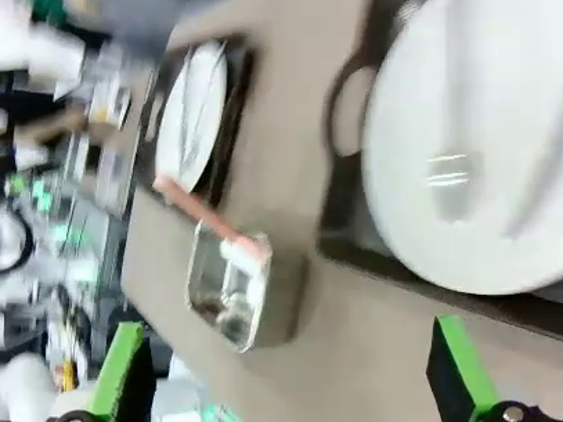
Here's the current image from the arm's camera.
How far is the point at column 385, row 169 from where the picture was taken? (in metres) 0.426 m
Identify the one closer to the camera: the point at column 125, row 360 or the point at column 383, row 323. the point at column 125, row 360
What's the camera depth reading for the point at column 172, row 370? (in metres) 1.057 m
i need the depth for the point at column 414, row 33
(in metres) 0.412 m
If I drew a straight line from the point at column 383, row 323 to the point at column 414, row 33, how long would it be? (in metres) 0.256 m
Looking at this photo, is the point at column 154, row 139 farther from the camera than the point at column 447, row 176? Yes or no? yes
